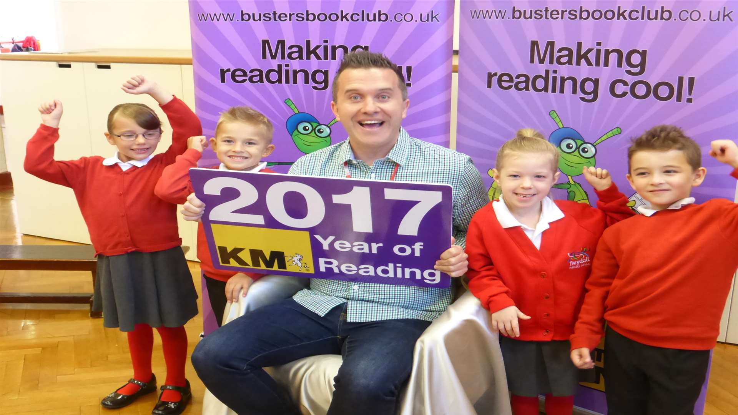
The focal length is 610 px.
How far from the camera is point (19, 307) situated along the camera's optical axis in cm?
348

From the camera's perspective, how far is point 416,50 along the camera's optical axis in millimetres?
2209

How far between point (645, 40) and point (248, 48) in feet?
4.63

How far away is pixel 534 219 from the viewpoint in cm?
182

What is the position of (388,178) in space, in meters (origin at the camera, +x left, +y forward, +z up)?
(-0.06, 1.96, 0.09)

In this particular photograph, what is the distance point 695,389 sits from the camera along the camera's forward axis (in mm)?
1644

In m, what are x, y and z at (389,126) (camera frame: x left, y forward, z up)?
(-0.06, 1.92, 0.26)

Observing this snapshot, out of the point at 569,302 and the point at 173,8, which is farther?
the point at 173,8

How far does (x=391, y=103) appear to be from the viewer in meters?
1.91

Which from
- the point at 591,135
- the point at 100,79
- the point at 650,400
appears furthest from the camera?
the point at 100,79

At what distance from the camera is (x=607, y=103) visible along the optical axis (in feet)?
6.48

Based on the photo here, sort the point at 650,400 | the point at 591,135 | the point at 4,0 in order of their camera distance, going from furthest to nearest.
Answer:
the point at 4,0 > the point at 591,135 > the point at 650,400

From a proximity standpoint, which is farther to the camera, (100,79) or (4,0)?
(4,0)

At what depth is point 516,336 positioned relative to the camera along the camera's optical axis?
171 centimetres

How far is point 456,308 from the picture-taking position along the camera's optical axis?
1.75 m

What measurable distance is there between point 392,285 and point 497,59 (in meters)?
0.86

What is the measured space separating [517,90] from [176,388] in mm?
1745

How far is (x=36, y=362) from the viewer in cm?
283

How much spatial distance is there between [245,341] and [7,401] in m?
1.39

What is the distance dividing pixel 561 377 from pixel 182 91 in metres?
2.88

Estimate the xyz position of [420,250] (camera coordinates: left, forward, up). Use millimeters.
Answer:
(-147, 1743, -124)

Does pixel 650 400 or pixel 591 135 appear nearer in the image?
pixel 650 400

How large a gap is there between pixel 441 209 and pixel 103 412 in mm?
1683
